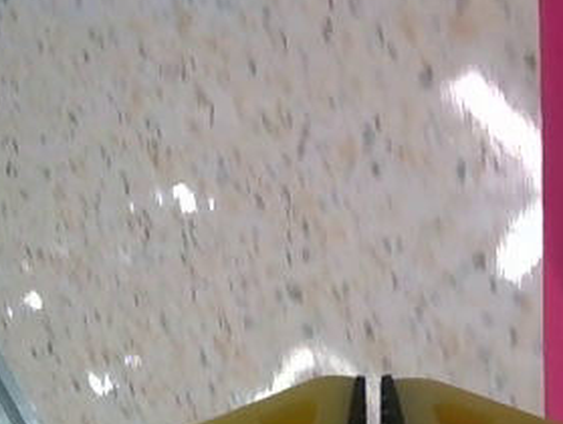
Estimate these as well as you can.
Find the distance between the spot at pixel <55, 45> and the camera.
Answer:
About 8.8in.
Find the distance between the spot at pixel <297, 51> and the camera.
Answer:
About 6.0in.
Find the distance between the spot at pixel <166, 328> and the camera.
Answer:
About 8.3in.
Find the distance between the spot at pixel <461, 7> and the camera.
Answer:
About 4.9in.
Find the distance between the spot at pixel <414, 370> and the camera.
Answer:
About 5.9in.
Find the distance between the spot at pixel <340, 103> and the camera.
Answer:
About 5.8in.
